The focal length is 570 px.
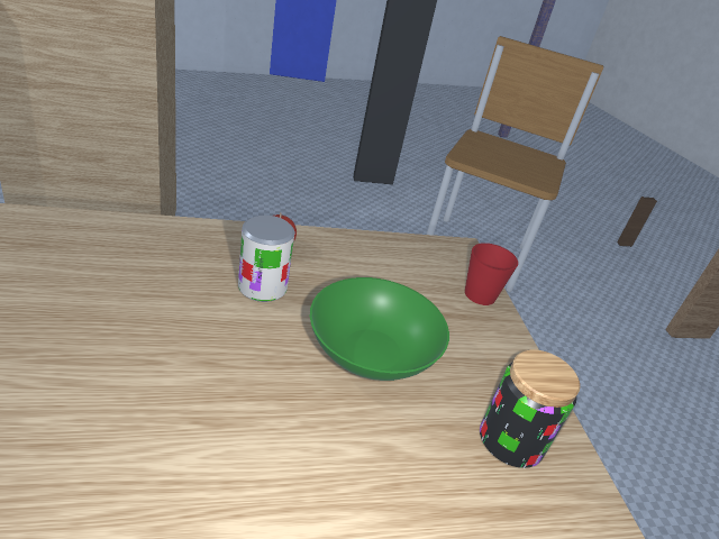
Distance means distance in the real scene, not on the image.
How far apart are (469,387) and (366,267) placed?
28.6 centimetres

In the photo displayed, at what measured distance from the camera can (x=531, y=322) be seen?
2.17m

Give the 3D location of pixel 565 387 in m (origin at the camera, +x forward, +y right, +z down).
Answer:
(0.623, 0.229, 0.132)

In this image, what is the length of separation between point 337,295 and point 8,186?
4.534ft

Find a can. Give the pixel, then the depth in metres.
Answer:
(265, 257), 0.789 metres

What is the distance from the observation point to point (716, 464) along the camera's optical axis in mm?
1748

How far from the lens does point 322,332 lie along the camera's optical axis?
30.54 inches

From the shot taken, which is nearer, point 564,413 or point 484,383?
point 564,413

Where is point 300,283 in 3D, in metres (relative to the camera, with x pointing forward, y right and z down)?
(0.893, -0.092, 0.023)

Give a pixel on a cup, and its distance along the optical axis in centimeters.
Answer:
(485, 277), 89.4 centimeters

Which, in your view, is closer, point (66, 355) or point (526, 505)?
point (526, 505)

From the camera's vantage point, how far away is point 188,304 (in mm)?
807

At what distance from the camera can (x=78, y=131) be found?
1642mm

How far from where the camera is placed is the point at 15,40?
147.8 centimetres

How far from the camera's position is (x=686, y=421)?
6.167 ft

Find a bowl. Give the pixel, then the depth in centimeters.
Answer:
[379, 328], 83.2 centimeters

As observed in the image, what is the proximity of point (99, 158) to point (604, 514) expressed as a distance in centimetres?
161.3

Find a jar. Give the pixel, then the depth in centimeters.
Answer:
[529, 408], 61.9 centimeters

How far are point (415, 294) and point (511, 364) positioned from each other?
21.3 centimetres

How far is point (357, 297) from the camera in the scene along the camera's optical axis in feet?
2.75
